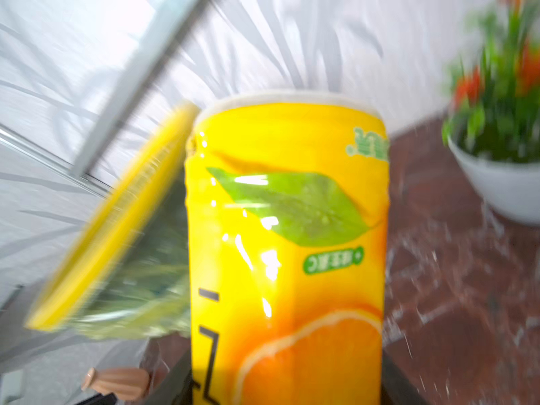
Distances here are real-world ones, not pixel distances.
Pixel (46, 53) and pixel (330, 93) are 0.56m apart.
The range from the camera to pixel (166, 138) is 0.21m.
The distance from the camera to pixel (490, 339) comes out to 0.21m.
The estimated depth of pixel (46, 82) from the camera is 0.52m.
